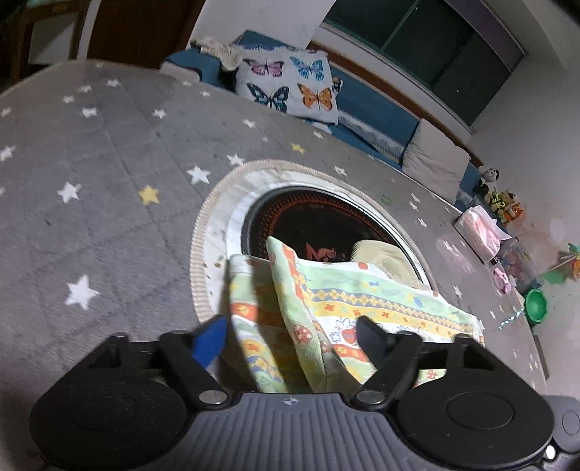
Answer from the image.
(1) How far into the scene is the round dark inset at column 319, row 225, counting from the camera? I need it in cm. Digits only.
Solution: 29.6
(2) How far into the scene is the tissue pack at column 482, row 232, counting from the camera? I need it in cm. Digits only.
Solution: 50.1
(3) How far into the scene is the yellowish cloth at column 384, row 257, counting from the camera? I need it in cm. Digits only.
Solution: 30.3
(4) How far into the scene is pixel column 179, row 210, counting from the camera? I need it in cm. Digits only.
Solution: 21.4
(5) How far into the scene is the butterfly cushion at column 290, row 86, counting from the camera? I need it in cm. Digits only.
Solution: 123.1
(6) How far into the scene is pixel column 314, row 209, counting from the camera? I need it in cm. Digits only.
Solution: 30.9
